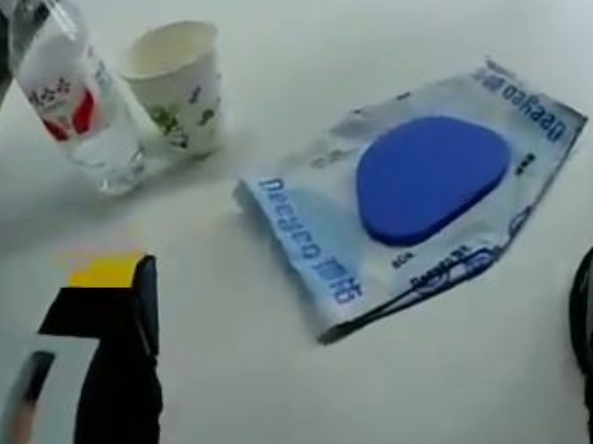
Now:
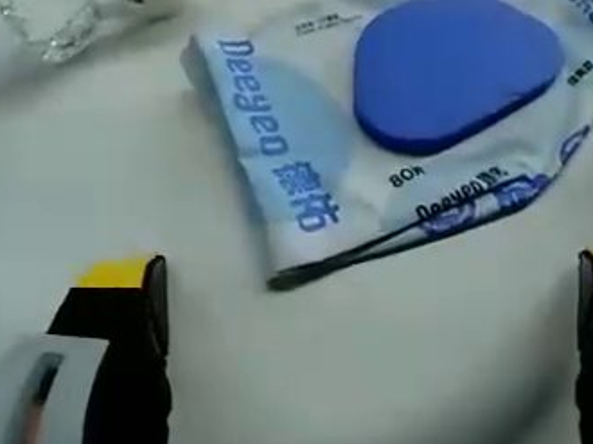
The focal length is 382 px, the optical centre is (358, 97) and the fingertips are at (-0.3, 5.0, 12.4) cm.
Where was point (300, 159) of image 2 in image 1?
[329, 257]
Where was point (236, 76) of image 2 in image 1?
[277, 206]
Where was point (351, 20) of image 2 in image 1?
[350, 153]
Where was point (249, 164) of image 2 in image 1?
[298, 265]
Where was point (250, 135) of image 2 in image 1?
[294, 246]
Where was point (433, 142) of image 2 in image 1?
[418, 235]
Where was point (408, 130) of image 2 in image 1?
[400, 228]
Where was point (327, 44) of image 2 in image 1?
[336, 173]
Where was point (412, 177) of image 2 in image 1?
[406, 260]
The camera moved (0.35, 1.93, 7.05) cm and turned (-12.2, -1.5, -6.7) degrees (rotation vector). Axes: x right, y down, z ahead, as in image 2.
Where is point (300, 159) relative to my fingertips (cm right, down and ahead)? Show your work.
Match in image 1: (329, 257)
Lens distortion: too large to triangulate
Depth ≈ 13.6 cm
Right of the camera = (x - centre x) × depth / focal length = (300 - 358) × 13.6 / 382 = -2.1 cm
Down from the camera = (y - centre y) × depth / focal length = (159 - 97) × 13.6 / 382 = 2.2 cm
From the fingertips = (right, down, depth) - fingertips = (-2.1, 2.2, 13.6) - (-0.3, 5.0, 12.4) = (-1.8, -2.8, 1.2) cm
Is that point where the fingertips would close? no
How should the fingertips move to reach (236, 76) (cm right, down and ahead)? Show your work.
Match in image 1: (277, 206)
Lens distortion: small
With the camera's turn undone = (277, 206) rotated by (12.2, 1.5, 6.7) degrees = (283, 113)
Parallax in x = 283 - 236 = 47 px
Pixels from centre = 283 - 358 = -75 px
Depth = (focal length × move right - pixels from centre × move ahead) / parallax = (382 × 0.35 - (-75) × 7.05) / 47 = (133.7 - (-528.75)) / 47 = 662.45 / 47 = 14.1 cm
Right of the camera ≈ -4.7 cm
Down from the camera ≈ -0.8 cm
From the fingertips = (right, down, depth) - fingertips = (-4.7, -0.8, 14.1) - (-0.3, 5.0, 12.4) = (-4.4, -5.8, 1.7) cm
Is that point where the fingertips would close? no
